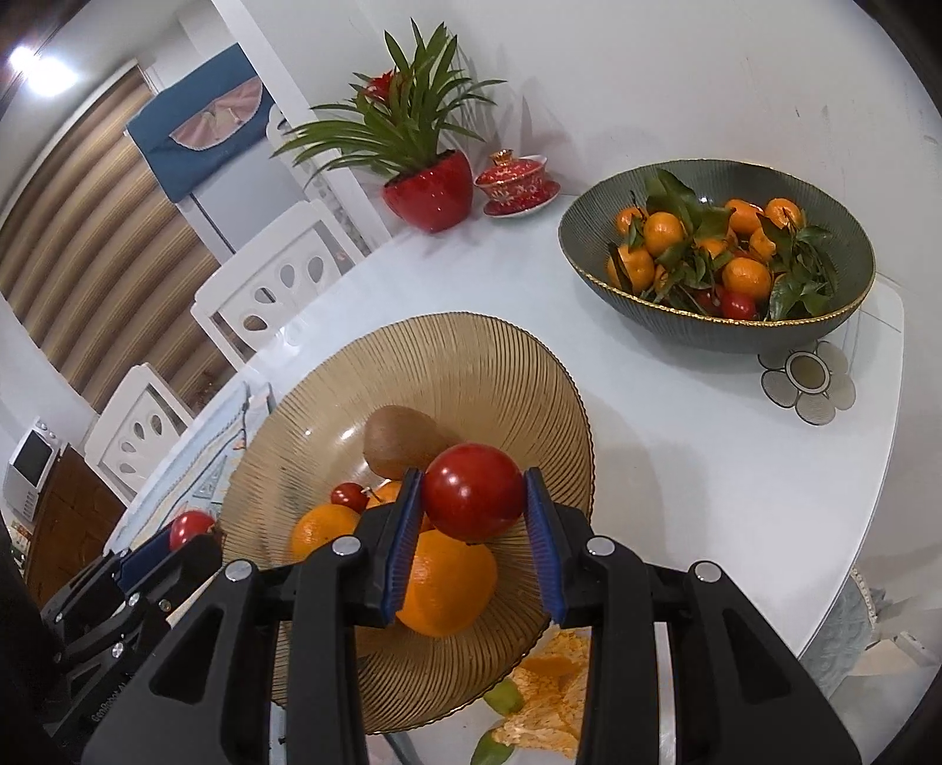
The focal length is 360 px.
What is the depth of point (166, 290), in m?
1.271
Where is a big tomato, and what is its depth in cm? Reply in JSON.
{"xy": [472, 487], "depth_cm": 10.5}
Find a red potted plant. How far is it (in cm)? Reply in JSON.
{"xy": [400, 112], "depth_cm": 40.6}
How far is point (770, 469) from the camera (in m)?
0.155
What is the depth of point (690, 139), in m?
0.266
